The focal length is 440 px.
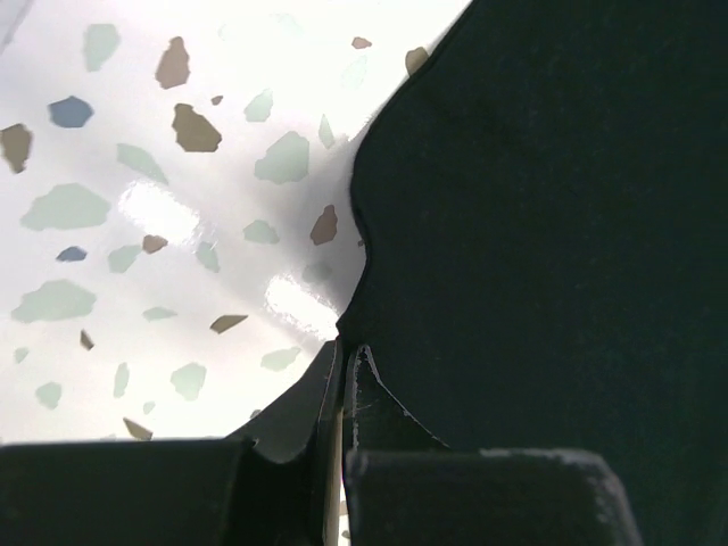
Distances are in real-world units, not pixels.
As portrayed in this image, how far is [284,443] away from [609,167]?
249mm

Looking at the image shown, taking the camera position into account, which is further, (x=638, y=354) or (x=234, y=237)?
(x=638, y=354)

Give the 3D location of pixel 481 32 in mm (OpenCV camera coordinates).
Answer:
(52, -115, 206)

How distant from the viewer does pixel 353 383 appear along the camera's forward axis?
0.341 feet

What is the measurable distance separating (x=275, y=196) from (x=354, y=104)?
5.6 centimetres

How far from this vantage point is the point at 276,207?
8.28 inches

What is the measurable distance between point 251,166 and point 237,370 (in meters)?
0.105

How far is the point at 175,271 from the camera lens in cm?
20.9

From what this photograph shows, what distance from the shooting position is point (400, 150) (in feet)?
0.708

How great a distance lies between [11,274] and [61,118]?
2.85 inches

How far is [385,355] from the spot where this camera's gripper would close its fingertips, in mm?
110

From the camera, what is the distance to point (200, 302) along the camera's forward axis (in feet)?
0.709

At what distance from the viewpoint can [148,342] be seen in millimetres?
216

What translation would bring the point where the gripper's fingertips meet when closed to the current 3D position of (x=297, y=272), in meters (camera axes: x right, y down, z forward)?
(-0.029, -0.027, 0.074)

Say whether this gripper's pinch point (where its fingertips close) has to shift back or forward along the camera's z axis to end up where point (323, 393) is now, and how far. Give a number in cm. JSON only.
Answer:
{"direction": "back", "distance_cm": 5.1}

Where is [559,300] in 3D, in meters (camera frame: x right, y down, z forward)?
(0.115, 0.015, 0.272)

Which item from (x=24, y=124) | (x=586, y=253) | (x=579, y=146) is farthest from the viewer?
(x=586, y=253)

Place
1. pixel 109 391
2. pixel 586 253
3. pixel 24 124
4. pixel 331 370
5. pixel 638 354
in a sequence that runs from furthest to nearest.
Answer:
pixel 638 354, pixel 586 253, pixel 109 391, pixel 24 124, pixel 331 370

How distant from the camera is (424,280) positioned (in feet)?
0.804

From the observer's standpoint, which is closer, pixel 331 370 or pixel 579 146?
pixel 331 370

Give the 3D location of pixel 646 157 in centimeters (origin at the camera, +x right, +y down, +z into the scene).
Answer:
(15.9, -6.9, 25.3)

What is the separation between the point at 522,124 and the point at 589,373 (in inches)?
6.86

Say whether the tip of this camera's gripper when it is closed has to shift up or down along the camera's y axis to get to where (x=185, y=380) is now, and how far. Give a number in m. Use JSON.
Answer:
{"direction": "down", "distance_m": 0.029}

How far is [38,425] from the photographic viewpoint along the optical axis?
217mm

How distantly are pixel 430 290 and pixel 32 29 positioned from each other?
0.684 feet

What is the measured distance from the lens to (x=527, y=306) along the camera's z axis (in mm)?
267

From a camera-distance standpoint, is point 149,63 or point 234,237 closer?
point 149,63
